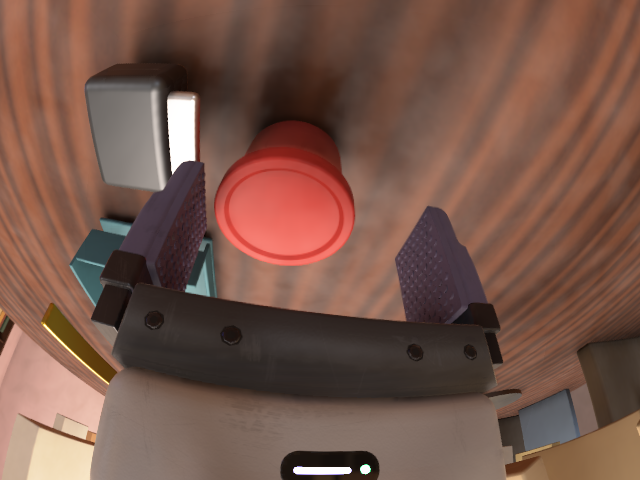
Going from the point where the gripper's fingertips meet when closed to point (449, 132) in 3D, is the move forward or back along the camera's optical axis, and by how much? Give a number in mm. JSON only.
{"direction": "forward", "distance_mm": 18}

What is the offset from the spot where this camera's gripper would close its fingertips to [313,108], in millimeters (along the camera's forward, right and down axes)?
(13, 0, -57)

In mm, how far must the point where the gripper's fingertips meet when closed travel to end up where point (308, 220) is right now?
4

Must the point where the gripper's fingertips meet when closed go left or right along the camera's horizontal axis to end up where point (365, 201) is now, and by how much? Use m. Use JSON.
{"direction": "right", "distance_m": 0.032}

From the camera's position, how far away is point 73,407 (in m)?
2.476

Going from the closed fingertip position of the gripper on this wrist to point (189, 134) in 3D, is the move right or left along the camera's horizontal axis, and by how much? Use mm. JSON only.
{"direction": "left", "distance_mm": 52}

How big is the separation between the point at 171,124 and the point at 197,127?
0.038ft

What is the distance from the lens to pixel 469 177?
0.554 feet

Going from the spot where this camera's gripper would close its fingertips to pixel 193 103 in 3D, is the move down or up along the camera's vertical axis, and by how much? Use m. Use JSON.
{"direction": "up", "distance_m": 0.044}

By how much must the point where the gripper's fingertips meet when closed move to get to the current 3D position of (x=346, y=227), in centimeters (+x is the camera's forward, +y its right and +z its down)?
(0.4, 1.5, 0.5)

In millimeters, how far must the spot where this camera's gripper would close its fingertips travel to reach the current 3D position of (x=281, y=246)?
27

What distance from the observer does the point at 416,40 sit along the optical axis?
0.377 feet

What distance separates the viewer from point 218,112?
145 mm

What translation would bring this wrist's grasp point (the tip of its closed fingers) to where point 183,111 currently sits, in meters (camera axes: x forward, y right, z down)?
(-0.026, -0.052, -0.041)

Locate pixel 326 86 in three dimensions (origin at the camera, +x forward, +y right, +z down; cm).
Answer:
(13.5, 0.3, -7.6)

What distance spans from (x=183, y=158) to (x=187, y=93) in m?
0.031

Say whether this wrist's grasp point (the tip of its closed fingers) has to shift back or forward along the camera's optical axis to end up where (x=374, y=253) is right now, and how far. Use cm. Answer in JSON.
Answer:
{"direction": "forward", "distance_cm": 9.0}

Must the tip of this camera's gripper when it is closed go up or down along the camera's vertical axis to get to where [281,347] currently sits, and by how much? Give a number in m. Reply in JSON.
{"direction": "down", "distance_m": 0.034}

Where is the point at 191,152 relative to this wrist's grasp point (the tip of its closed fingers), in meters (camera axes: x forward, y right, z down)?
(-0.012, -0.053, -0.028)

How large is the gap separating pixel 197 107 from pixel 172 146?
0.023m
